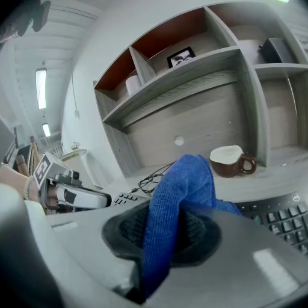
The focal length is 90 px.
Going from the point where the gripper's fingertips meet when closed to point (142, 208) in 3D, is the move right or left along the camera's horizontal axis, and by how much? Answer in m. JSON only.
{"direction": "left", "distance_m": 0.018}

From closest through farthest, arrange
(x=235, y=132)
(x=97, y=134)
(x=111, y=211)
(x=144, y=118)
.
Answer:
1. (x=111, y=211)
2. (x=235, y=132)
3. (x=144, y=118)
4. (x=97, y=134)

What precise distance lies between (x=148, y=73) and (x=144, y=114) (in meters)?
0.190

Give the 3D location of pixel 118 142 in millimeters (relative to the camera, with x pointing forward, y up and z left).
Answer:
(512, 67, 207)

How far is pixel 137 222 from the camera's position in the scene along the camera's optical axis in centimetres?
6.8

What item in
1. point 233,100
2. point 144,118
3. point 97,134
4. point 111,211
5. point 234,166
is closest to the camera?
point 111,211

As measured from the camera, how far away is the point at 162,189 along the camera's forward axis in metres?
0.084

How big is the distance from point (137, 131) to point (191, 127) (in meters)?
0.302

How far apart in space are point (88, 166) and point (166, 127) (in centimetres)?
171.3

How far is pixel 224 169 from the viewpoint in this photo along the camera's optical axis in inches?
7.63

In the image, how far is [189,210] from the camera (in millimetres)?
70

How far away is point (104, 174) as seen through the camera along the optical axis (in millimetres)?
1182

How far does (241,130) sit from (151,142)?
1.392 ft

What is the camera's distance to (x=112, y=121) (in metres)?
0.497

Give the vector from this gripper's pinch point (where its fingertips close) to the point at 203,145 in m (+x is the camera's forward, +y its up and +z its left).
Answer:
(0.251, 0.091, -0.206)

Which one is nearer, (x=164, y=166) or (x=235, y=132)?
(x=235, y=132)

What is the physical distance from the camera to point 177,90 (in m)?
0.313

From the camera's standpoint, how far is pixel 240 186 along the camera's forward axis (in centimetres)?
15.4

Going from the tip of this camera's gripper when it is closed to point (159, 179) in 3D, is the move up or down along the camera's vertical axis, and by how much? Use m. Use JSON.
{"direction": "down", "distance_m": 0.047}

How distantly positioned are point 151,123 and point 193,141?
0.760 feet

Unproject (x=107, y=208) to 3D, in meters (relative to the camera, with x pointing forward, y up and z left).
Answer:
(0.069, -0.048, 0.042)

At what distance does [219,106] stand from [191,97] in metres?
0.116

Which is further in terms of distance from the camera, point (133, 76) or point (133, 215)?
point (133, 76)

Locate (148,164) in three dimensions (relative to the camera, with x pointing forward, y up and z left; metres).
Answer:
(0.568, -0.066, 0.036)

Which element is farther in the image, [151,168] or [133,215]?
[151,168]

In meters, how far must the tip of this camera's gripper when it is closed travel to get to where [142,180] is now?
0.267

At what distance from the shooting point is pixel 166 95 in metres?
0.344
